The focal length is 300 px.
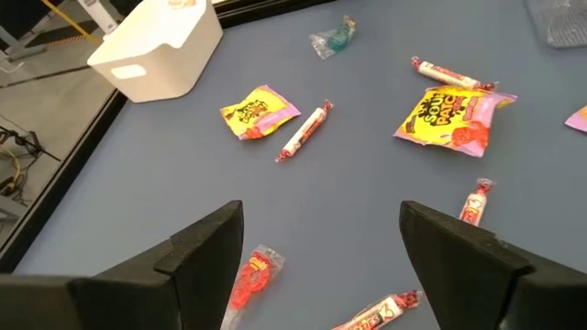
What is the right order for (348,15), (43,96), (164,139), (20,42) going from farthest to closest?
(20,42)
(43,96)
(348,15)
(164,139)

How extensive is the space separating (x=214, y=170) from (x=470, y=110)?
0.255m

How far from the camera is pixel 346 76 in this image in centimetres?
35.4

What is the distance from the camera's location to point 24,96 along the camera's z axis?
3.096 metres

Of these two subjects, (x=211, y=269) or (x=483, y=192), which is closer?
(x=211, y=269)

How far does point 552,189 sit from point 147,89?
48.2 centimetres

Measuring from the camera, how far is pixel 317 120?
0.314 m

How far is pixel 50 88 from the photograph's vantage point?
9.896 ft

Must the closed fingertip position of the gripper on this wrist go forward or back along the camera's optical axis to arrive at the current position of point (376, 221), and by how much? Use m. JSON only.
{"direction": "forward", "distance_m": 0.128}

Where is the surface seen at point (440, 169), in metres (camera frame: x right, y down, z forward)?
(0.121, 0.001, 0.247)

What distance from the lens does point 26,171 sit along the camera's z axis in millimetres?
2177

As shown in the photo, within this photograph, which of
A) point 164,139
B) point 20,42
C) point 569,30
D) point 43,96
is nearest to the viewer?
point 569,30

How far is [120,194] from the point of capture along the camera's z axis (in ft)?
1.168

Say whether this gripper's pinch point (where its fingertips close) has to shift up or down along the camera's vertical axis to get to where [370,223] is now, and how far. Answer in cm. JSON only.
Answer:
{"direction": "down", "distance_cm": 2.5}

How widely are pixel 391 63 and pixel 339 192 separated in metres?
0.179

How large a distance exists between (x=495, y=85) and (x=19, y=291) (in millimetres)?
338

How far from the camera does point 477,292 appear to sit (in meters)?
0.068

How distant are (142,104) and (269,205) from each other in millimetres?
322

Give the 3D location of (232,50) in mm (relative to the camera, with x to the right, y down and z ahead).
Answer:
(-103, -190, 481)

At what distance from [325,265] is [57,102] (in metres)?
3.467

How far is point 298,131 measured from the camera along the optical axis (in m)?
0.310

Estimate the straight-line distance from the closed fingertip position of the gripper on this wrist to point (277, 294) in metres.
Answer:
0.143

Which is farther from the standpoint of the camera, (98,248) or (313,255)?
(98,248)

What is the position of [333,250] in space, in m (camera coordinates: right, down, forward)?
(0.030, 0.065, 0.234)

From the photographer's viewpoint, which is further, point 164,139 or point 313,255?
point 164,139

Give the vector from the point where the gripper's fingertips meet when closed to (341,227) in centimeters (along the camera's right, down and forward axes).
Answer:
(2.7, 3.0, 13.4)

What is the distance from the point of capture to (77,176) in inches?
16.07
